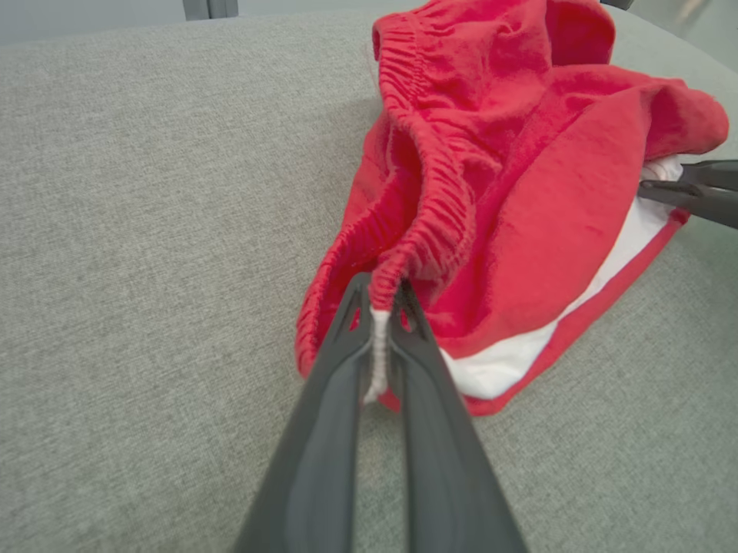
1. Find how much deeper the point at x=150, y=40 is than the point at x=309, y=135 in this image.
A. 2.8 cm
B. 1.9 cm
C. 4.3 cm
C. 4.3 cm
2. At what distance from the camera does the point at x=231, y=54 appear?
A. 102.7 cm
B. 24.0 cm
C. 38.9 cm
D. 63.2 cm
B. 24.0 cm
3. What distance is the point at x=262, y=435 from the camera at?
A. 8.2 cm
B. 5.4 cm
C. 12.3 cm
C. 12.3 cm
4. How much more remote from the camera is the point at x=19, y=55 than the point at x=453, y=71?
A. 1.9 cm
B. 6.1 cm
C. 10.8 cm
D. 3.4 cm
B. 6.1 cm
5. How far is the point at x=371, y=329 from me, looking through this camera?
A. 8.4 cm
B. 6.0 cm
A. 8.4 cm
